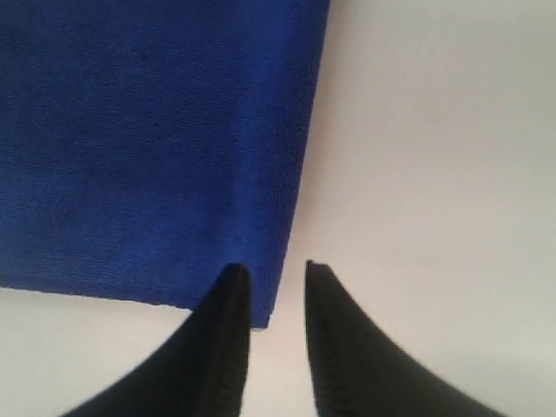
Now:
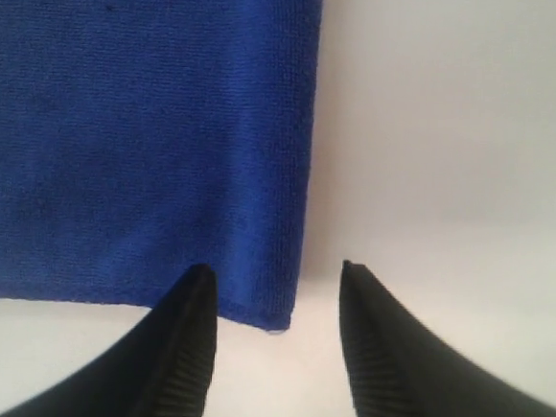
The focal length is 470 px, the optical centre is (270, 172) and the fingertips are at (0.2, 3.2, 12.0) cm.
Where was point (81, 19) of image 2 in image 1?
[119, 62]
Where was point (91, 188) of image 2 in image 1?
[111, 202]
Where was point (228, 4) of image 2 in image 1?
[244, 66]
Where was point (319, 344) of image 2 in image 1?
[291, 341]
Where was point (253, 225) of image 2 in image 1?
[247, 243]
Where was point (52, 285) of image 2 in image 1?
[66, 280]
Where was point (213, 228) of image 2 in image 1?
[213, 243]
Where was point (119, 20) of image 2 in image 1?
[151, 67]
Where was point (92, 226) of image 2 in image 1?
[108, 233]
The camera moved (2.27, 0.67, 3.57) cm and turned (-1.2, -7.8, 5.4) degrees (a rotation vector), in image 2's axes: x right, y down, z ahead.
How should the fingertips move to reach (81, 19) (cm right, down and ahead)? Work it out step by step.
Match in image 1: (119, 62)
Lens distortion: small
Corrected for the turn = (119, 62) rotated by (1.2, 7.8, -5.4) degrees = (177, 67)
Parallax in x = 177 − 81 = 96 px
Pixels from centre = 177 − 270 = -93 px
Depth = (focal length × move right − pixels from centre × move ahead) / parallax = (470 × 2.27 − (-93) × 3.57) / 96 = (1066.9 − (-332.01)) / 96 = 1398.91 / 96 = 14.6 cm
Right of the camera = (x − centre x) × depth / focal length = (81 − 270) × 14.6 / 470 = -5.9 cm
Down from the camera = (y − centre y) × depth / focal length = (19 − 172) × 14.6 / 470 = -4.8 cm
From the fingertips = (right, down, depth) − fingertips = (-5.9, -4.8, 14.6) − (0.2, 3.2, 12.0) = (-6.1, -8.0, 2.6) cm
Would closing now pinch that exact spot? no
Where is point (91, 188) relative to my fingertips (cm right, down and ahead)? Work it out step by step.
Match in image 1: (111, 202)
Lens distortion: small
Corrected for the turn = (111, 202) rotated by (1.2, 7.8, -5.4) degrees = (183, 203)
Parallax in x = 183 − 91 = 92 px
Pixels from centre = 183 − 270 = -87 px
Depth = (focal length × move right − pixels from centre × move ahead) / parallax = (470 × 2.27 − (-87) × 3.57) / 92 = (1066.9 − (-310.59)) / 92 = 1377.49 / 92 = 15.0 cm
Right of the camera = (x − centre x) × depth / focal length = (91 − 270) × 15.0 / 470 = -5.7 cm
Down from the camera = (y − centre y) × depth / focal length = (188 − 172) × 15.0 / 470 = 0.5 cm
From the fingertips = (right, down, depth) − fingertips = (-5.7, 0.5, 15.0) − (0.2, 3.2, 12.0) = (-5.9, -2.7, 3.0) cm
Would closing now pinch that exact spot? no
